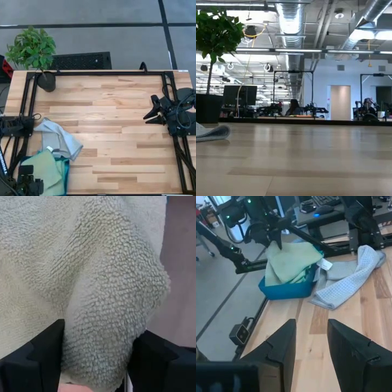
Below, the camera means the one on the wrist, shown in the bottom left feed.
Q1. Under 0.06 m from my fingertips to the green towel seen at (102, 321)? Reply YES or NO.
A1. YES

